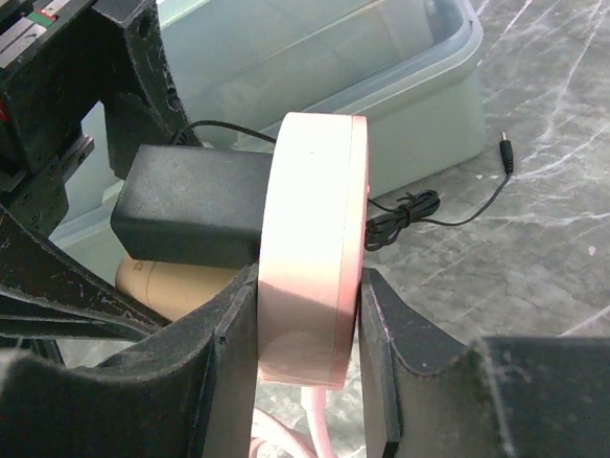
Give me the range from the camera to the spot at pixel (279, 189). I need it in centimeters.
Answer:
Approx. 12.6 centimeters
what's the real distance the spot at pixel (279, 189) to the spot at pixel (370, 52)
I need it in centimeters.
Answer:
Approx. 16.8 centimeters
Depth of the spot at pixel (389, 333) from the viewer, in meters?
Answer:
Approx. 0.092 meters
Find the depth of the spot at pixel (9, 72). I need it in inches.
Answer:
Approx. 5.1 inches
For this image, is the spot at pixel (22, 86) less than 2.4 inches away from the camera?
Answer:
No
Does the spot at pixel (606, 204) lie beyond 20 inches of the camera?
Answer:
No
